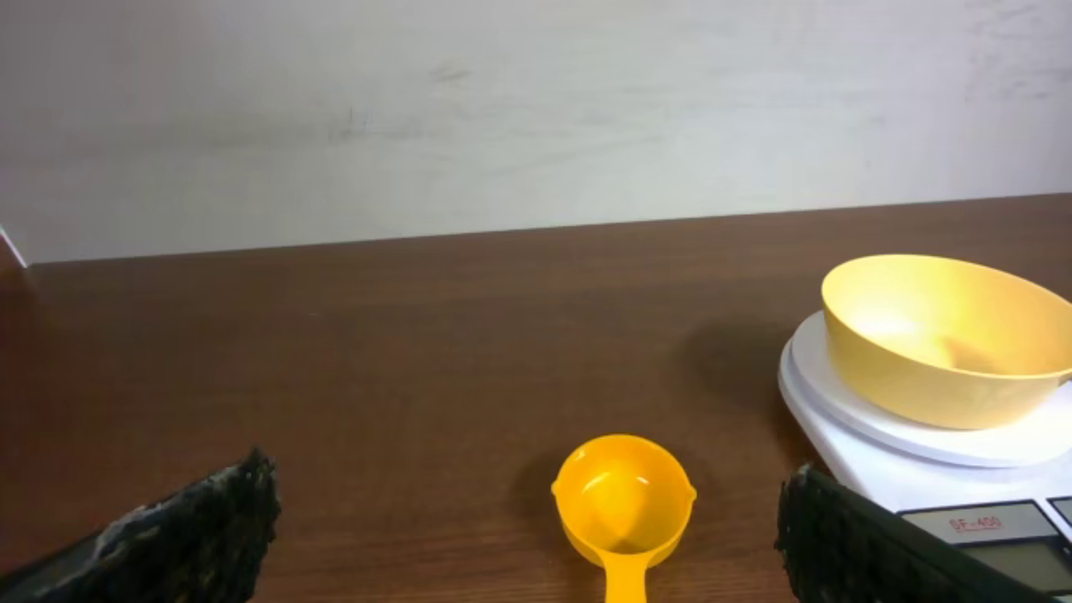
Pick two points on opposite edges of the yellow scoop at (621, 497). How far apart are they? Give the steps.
Physical span: about 6.7 cm
Edge pixels: (587, 442), (660, 560)
Apparent span = sqrt((660 - 587)^2 + (560 - 442)^2) = 139 px
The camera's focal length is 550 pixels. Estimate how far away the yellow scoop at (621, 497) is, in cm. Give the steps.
Distance = focal length * physical span / apparent span = 550 * 6.7 / 139 = 26.5 cm
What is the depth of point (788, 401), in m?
0.34
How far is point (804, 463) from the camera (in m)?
0.31
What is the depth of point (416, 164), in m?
0.58
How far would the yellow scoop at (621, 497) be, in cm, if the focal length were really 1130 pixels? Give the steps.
Distance = focal length * physical span / apparent span = 1130 * 6.7 / 139 = 54.5 cm
